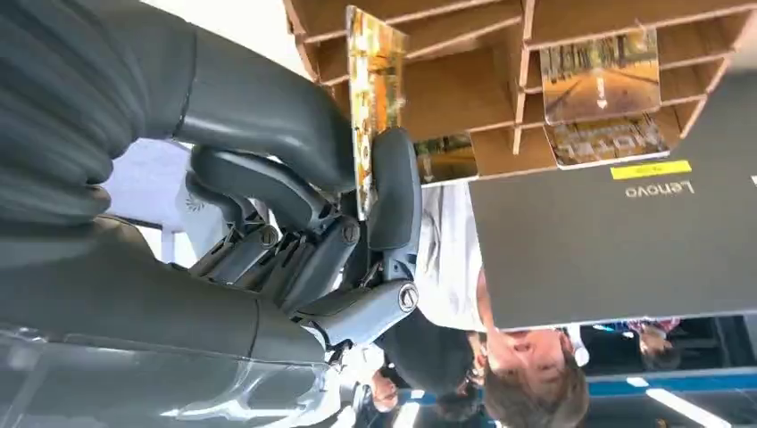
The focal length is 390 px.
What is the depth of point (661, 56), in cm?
19.4
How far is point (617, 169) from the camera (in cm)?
36.7
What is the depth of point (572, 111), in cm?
19.9
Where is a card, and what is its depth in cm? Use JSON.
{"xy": [600, 73], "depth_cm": 19.5}
